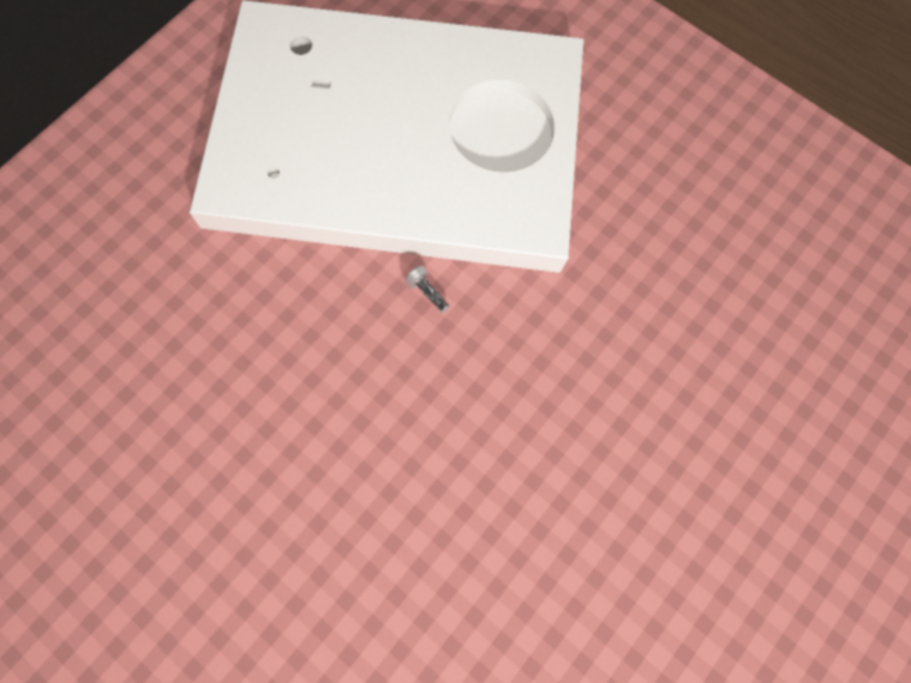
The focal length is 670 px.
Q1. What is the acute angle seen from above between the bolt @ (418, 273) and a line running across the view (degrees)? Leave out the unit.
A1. 48

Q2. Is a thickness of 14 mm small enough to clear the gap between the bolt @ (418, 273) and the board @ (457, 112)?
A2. no

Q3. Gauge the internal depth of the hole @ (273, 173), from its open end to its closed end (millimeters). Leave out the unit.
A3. 5

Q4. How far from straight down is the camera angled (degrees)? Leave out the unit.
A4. 16

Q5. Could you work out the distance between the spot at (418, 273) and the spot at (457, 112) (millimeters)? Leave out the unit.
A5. 89

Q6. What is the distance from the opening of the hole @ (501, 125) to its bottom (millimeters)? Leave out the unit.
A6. 8

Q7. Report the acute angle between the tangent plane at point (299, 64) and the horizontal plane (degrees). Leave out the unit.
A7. 0

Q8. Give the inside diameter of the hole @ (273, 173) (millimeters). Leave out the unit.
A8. 6

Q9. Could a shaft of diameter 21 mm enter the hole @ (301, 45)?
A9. no

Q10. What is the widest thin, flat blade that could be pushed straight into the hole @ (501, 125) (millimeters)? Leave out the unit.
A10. 51

